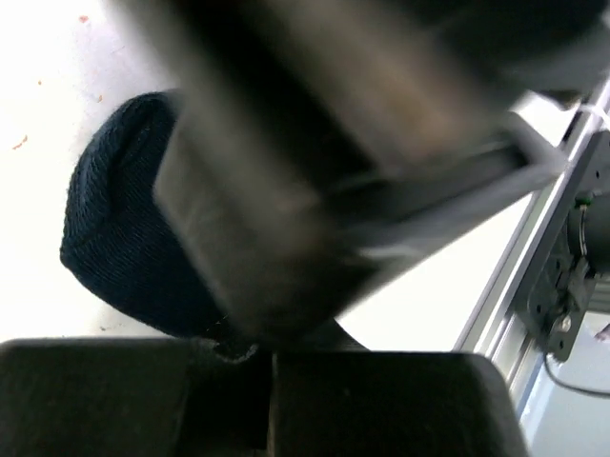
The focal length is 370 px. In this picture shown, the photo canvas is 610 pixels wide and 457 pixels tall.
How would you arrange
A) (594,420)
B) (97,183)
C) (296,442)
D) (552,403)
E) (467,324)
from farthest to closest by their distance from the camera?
(594,420), (552,403), (467,324), (97,183), (296,442)

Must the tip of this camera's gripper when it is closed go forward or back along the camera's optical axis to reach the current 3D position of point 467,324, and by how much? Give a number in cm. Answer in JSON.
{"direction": "forward", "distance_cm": 8.0}

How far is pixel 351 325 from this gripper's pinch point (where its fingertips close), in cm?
5.3

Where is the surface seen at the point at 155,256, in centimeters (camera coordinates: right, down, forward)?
(-4.8, 0.8, 12.2)

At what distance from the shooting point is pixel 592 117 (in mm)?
328

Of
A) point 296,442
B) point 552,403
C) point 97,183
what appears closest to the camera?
point 296,442

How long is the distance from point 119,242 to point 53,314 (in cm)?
3.4

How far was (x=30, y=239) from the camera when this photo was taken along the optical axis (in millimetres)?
118

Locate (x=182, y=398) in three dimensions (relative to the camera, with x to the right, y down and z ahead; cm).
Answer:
(-1.1, 1.5, 3.4)

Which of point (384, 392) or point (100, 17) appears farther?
point (100, 17)

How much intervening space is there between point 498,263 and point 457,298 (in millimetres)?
49

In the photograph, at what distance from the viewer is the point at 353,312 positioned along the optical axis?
0.18 m

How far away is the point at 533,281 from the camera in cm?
25.3

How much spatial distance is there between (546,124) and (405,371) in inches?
13.06

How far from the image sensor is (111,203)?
11.5 centimetres

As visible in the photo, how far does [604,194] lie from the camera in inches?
11.24

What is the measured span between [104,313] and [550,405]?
0.984 feet

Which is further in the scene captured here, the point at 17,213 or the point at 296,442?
the point at 17,213

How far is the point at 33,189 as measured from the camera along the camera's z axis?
119 mm

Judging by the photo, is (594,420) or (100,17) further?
(594,420)

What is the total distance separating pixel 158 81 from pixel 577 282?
30.8 centimetres

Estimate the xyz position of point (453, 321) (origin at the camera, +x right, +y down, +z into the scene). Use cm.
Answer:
(8.9, 5.4, 22.2)

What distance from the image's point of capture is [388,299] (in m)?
0.20

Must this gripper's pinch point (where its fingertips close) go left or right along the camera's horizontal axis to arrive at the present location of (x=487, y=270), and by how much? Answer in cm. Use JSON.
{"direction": "right", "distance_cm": 12.6}

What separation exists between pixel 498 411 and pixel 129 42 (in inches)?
6.16

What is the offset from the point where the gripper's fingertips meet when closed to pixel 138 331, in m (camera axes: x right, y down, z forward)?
(-0.053, 0.019, -0.016)

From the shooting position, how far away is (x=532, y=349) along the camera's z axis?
0.858ft
